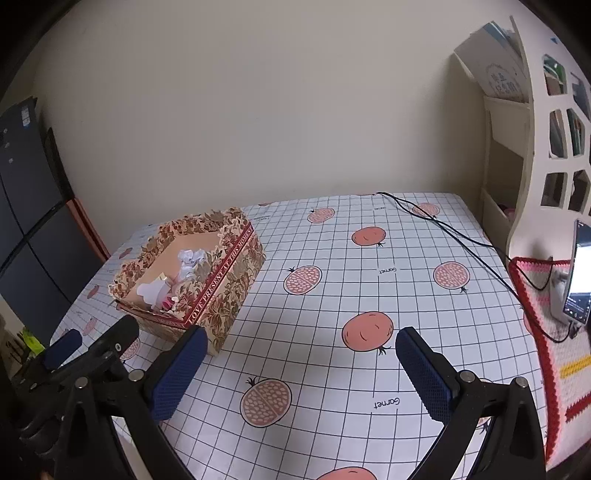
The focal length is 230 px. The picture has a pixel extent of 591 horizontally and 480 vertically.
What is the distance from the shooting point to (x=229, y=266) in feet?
1.118

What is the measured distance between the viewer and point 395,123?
1.501 feet

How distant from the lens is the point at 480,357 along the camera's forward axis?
202 millimetres

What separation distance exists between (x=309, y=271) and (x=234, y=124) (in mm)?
493

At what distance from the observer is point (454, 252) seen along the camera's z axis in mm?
348

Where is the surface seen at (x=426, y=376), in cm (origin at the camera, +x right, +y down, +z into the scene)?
(5.1, 4.7, 7.3)

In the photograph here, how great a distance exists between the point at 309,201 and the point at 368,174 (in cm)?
18.2

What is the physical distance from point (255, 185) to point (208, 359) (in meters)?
0.545

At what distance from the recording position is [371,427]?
0.189 metres

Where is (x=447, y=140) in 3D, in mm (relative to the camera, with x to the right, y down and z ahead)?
(384, -312, 438)

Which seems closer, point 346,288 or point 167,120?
point 346,288

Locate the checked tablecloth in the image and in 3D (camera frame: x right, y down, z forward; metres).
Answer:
(332, 303), at (0.051, 0.065, 0.337)

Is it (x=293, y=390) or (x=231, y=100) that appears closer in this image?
(x=293, y=390)

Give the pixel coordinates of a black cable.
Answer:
(443,229)

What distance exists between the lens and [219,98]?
511 mm

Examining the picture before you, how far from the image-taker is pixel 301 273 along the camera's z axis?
0.402 metres

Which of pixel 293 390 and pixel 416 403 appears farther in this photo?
pixel 293 390

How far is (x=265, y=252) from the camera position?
1.560 ft

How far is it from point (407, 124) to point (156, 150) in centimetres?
85.1
